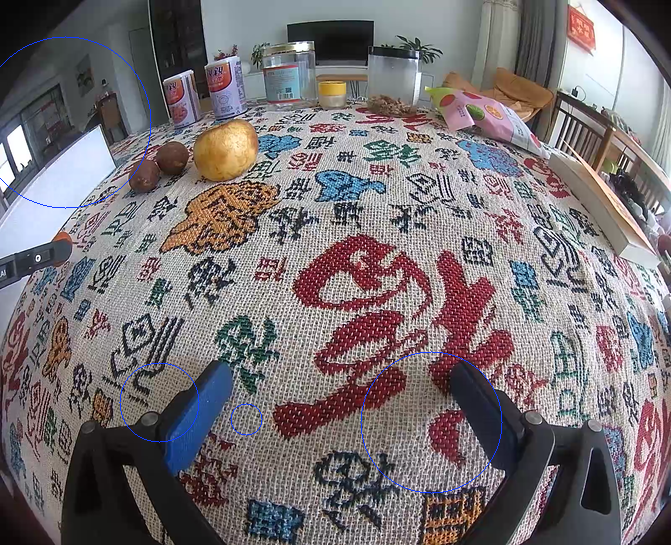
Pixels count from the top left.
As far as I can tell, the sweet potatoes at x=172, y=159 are 20.8 cm from the camera.
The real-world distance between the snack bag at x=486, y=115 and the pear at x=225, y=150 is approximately 34.2 cm.
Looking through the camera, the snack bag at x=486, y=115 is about 26.1 cm away.
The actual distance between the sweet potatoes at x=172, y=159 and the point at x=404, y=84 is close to 32.8 cm.
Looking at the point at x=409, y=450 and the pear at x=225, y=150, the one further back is the pear at x=225, y=150.
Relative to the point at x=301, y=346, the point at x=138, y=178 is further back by 7.4 cm.
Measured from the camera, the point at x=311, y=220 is 16.4 cm away.
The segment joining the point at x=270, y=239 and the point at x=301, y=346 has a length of 7.8 cm.
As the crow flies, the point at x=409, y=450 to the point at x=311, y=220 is 14.2 cm.
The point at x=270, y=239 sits 16.0 cm from the camera.
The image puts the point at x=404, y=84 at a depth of 28.4 cm.
